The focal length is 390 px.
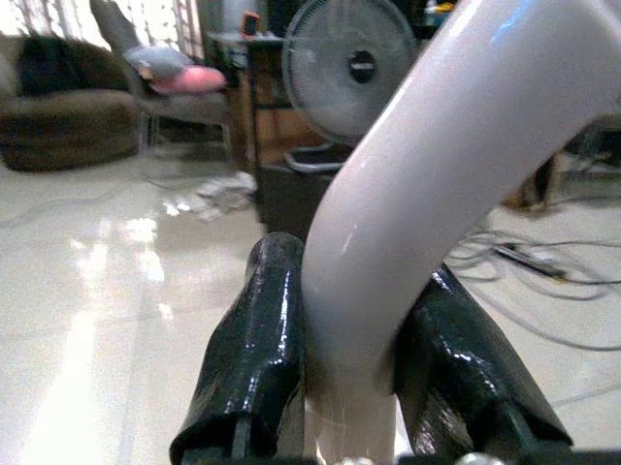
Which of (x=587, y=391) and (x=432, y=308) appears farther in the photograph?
(x=587, y=391)

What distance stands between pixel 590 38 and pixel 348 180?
1.93 inches

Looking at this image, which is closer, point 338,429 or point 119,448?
point 338,429

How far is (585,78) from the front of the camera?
0.070 metres

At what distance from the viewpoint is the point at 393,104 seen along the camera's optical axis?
0.209 feet

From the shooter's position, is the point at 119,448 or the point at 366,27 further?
the point at 366,27

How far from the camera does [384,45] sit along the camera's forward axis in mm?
1110

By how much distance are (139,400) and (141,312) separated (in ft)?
0.908

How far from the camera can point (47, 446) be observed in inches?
29.33

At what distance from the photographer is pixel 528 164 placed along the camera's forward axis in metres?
0.068

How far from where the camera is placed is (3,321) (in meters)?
1.013

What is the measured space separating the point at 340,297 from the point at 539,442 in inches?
1.48

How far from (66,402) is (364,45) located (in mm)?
1133

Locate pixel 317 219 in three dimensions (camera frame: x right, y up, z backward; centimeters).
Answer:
(0.1, 0.1, -6.9)

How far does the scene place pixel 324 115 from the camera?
114.6cm

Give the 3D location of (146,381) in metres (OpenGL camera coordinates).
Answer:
(-0.367, -0.342, -0.866)

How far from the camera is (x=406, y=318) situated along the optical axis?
6.6cm

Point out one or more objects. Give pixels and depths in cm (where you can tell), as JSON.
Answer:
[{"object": "off-white dustpan handle", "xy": [427, 184]}, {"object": "fan", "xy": [353, 64], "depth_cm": 109.4}]
